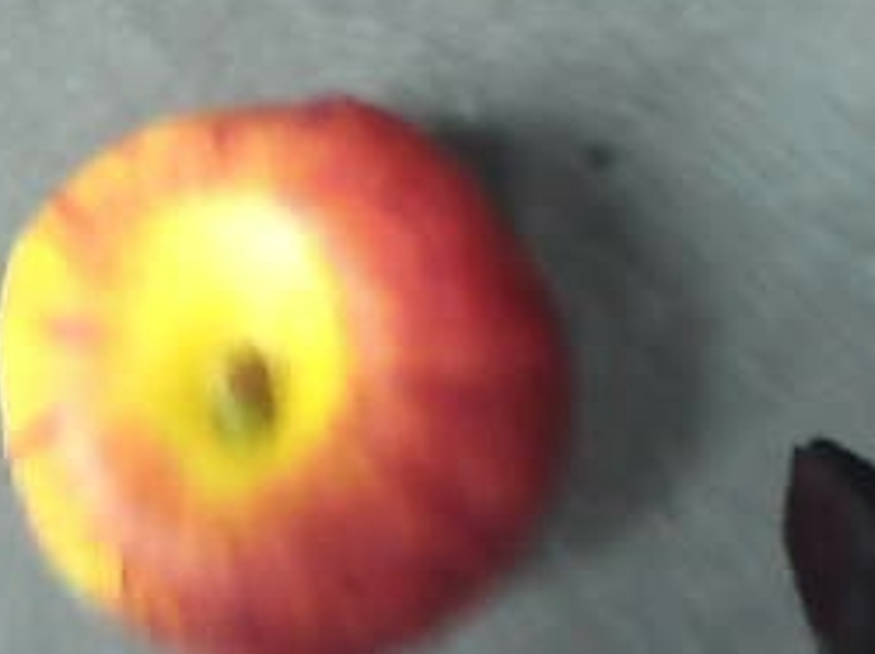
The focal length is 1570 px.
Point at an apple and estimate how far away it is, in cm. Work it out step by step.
Pixel: (285, 351)
Endpoints: (1, 424), (564, 359)
Span in the image = sqrt((564 - 1)^2 + (424 - 359)^2) = 567 px
Physical span ≈ 6.8 cm
Distance from the camera = focal length * physical span / span in the image = 1570 * 6.8 / 567 = 18.8 cm
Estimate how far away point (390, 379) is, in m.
0.174
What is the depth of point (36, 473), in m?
0.188
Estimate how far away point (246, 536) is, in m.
0.176
